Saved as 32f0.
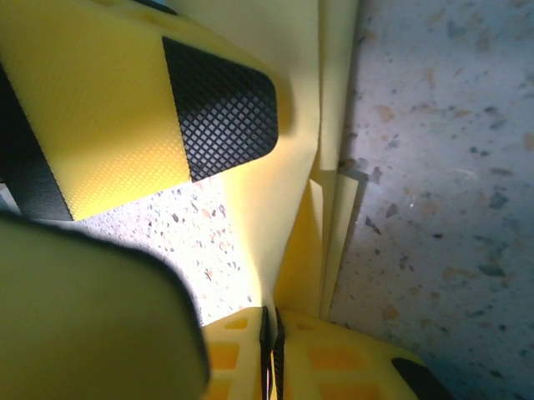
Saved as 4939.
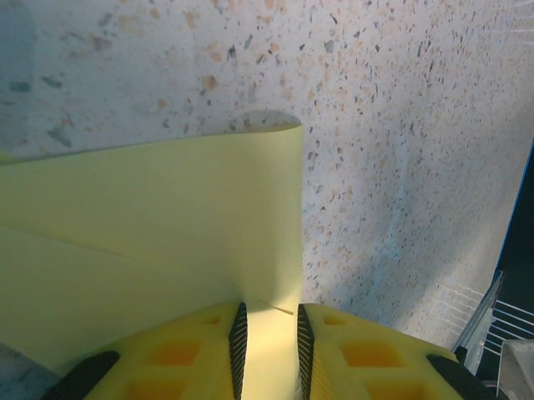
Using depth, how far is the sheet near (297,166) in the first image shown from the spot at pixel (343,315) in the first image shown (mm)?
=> roughly 37 mm
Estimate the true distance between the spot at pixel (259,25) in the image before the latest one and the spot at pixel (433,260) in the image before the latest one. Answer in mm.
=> roughly 57 mm
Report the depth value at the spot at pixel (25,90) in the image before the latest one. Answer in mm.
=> roughly 64 mm
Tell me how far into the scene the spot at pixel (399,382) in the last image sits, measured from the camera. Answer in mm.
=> roughly 56 mm
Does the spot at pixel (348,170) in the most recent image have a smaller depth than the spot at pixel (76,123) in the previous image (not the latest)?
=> no
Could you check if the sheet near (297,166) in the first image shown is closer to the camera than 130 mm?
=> yes
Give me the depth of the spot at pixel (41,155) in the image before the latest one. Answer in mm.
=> roughly 72 mm
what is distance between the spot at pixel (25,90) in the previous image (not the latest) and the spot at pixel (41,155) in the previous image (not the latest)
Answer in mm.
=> roughly 15 mm
